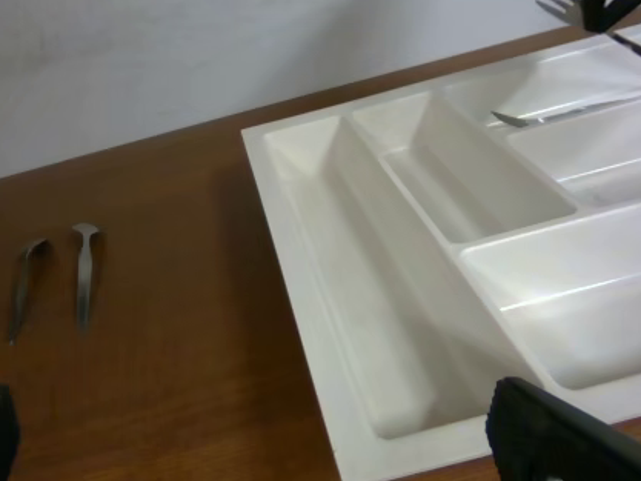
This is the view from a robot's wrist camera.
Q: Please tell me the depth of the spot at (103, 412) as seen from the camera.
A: The spot at (103, 412) sits about 29.0 centimetres away.
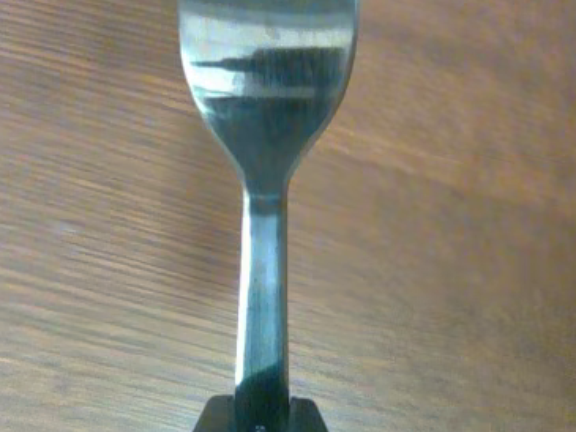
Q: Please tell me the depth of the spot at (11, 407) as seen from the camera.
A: The spot at (11, 407) sits about 17.8 centimetres away.
